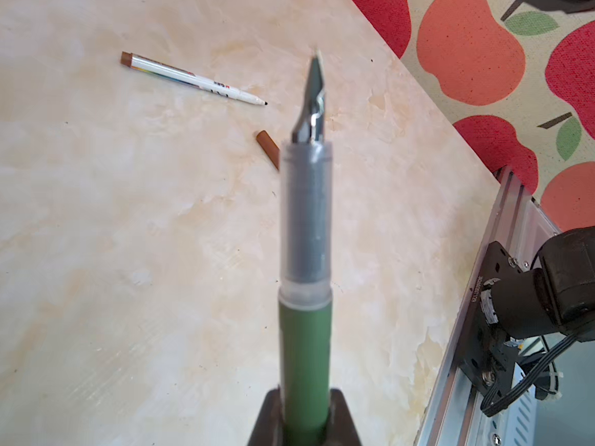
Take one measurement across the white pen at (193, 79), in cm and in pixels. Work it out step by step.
Physical span ≈ 12.9 cm
Edge pixels: (121, 57), (265, 101)
Span in pixels = √((265 − 121)² + (101 − 57)²) = 151 px
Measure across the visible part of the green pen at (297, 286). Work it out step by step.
Physical span ≈ 1.0 cm
Edge pixels: (279, 286), (330, 286)
Span in pixels = 330 − 279 = 51 px
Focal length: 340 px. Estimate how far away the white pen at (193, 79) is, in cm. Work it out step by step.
Depth = focal length × physical span / span in pixels = 340 × 12.9 / 151 = 29.0 cm
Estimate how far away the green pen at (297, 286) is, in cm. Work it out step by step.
Depth = focal length × physical span / span in pixels = 340 × 1.0 / 51 = 6.7 cm
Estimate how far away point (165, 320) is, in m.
0.221
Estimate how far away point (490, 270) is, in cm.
42.8
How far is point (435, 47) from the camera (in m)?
0.594
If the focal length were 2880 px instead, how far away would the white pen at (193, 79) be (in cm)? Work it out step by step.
Depth = focal length × physical span / span in pixels = 2880 × 12.9 / 151 = 246.0 cm
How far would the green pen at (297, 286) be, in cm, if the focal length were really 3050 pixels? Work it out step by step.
Depth = focal length × physical span / span in pixels = 3050 × 1.0 / 51 = 59.8 cm
